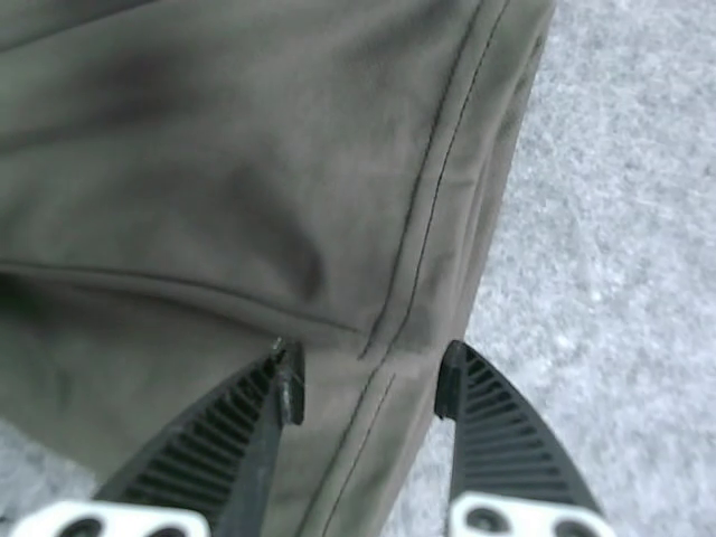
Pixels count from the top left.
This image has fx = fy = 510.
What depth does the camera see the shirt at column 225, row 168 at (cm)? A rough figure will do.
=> ~16 cm
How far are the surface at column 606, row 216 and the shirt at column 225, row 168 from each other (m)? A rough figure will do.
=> ~0.12 m
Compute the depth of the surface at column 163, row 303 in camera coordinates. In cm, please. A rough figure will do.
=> ~15 cm
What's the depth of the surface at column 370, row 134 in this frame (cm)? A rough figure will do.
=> ~16 cm
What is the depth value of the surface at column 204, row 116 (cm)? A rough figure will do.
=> ~16 cm
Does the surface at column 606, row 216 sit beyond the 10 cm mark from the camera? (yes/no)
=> Yes
